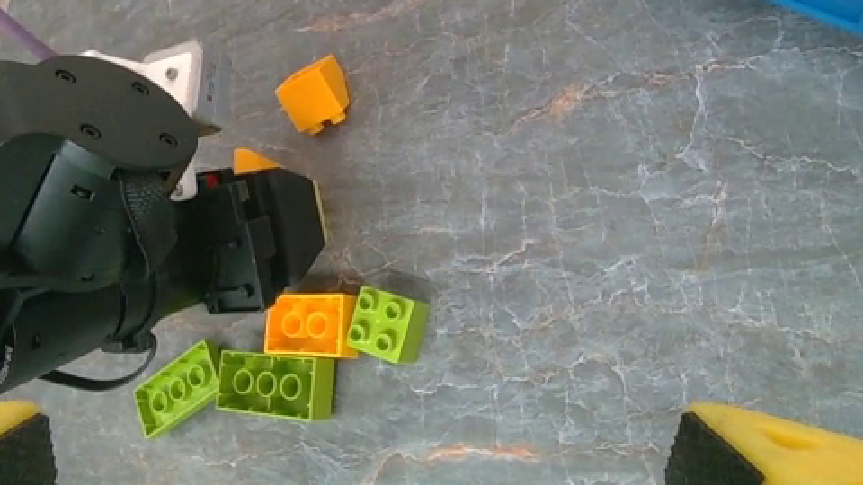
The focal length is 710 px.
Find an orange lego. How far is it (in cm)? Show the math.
Pixel: (308, 324)
Edges: (311, 295), (311, 354)
Apparent size = 354 − 295 = 59 px
Actual size ≈ 3.1 cm
Distance from the camera = focal length × actual size ÷ apparent size = 710 × 3.1 ÷ 59 = 37.3 cm
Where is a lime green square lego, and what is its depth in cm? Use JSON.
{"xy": [184, 387], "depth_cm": 41.3}
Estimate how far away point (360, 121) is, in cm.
41.2
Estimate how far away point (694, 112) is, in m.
0.318
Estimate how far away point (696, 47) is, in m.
0.324
